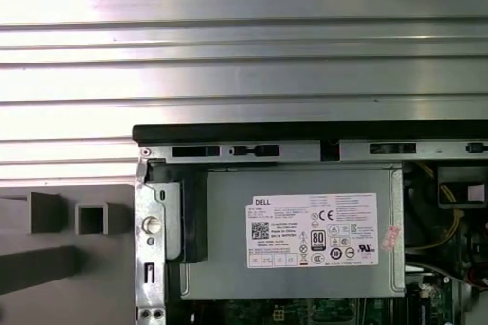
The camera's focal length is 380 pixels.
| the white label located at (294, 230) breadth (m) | 0.042 |
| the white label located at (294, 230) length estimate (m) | 0.077 |
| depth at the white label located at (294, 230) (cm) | 22.2 |
